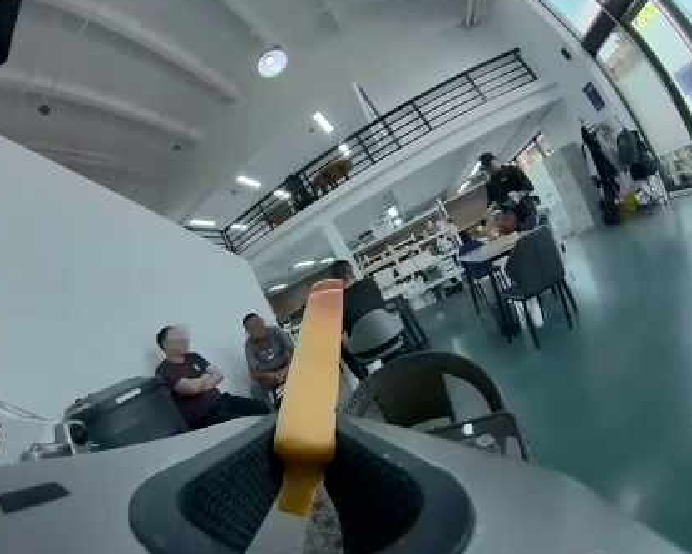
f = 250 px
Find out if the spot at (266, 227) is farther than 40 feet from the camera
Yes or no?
No
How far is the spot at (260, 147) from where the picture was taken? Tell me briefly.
17.3 feet.
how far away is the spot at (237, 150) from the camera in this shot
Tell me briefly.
Depth: 17.1 feet.
